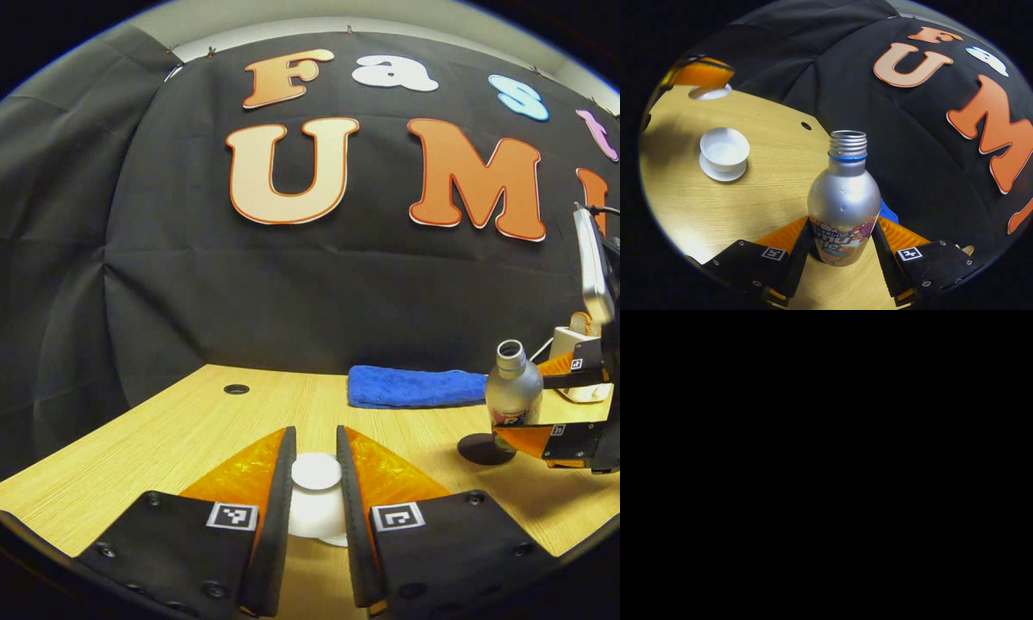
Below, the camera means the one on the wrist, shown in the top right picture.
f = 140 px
**Camera distance of pixel (745, 127)?**
327mm

**Camera distance of pixel (902, 238)?**
78mm

**Camera distance of pixel (745, 75)?**
536mm

